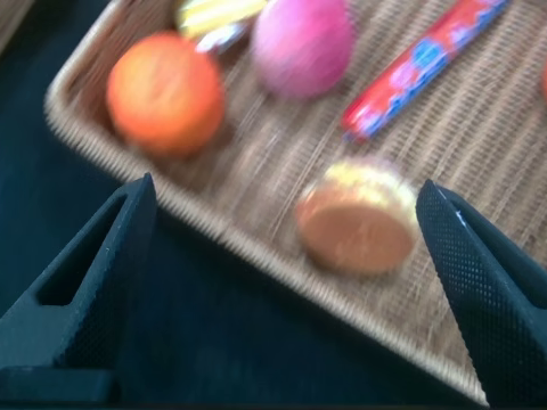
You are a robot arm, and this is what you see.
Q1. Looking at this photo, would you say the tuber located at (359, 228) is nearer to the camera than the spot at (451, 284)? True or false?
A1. false

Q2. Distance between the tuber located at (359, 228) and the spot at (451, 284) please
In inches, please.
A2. 4.6

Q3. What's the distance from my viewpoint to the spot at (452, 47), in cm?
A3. 27.3

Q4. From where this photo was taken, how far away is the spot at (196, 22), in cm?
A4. 25.9

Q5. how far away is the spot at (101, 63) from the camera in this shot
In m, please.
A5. 0.229

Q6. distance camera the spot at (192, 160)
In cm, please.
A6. 27.9

